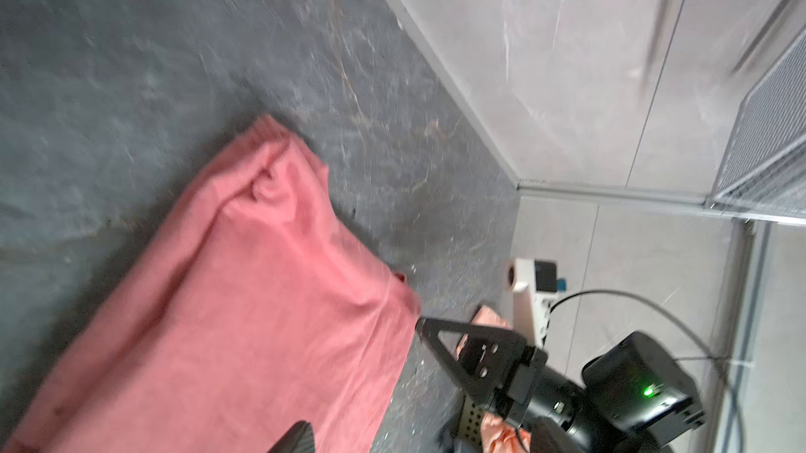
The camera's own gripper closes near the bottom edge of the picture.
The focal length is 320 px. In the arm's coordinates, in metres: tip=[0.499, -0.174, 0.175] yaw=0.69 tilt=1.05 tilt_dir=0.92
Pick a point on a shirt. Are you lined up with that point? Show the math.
Shirt: at (217, 357)
Spot straight below the gripper: (183, 327)
Offset right in the picture ≈ 0.016 m
Offset up in the picture ≈ -0.026 m
Picture right, in the arm's axes = (cos(yaw), sin(yaw)) = (cos(0.69), sin(0.69)) = (0.771, 0.637)
Picture up, in the arm's axes = (-sin(yaw), cos(yaw)) = (-0.637, 0.771)
Move = offset right × picture right + offset up × picture up = 0.016 × (0.771, 0.637) + (-0.026) × (-0.637, 0.771) = (0.029, -0.010) m
Target = tip + move = (0.499, -0.174) + (0.029, -0.010) = (0.528, -0.184) m
Distance to move = √(0.029² + (-0.010)²) = 0.031 m
Lined up (within 0.02 m)? 0.031 ≥ 0.02, so no
